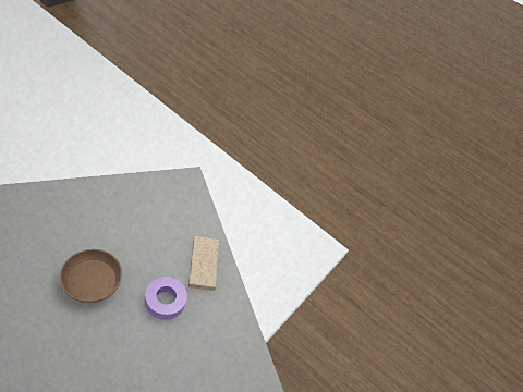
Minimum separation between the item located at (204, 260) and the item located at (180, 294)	1.3 centimetres
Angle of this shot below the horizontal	46 degrees
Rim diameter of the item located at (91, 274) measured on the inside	8.9 centimetres
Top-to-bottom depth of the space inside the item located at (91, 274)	1.7 centimetres
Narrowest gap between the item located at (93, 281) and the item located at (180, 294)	4.2 centimetres
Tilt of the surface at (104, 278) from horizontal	0 degrees
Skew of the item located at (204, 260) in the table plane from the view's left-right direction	90 degrees
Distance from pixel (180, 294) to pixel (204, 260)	8.1 centimetres
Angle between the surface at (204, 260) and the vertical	90 degrees
